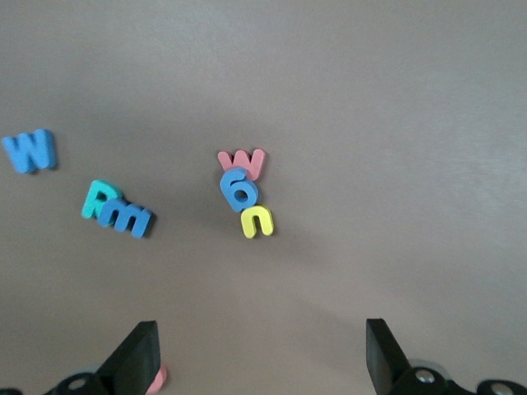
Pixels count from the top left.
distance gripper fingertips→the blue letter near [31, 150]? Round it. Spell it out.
Twenty-five centimetres.
